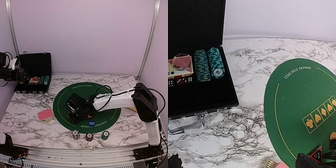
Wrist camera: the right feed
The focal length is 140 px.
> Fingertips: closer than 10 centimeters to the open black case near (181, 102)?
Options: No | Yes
No
